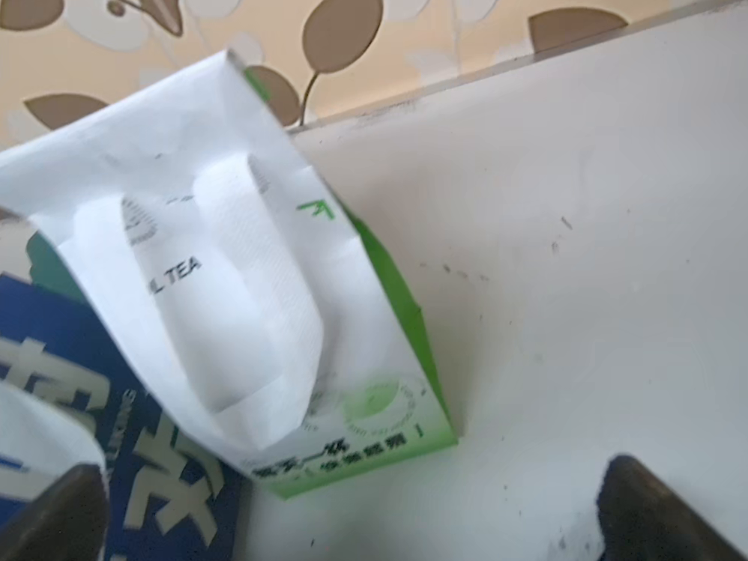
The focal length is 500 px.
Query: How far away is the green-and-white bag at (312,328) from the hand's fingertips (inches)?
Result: About 5.3 inches.
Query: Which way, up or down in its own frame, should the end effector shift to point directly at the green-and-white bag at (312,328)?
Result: Down.
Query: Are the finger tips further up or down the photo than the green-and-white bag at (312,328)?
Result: Down.
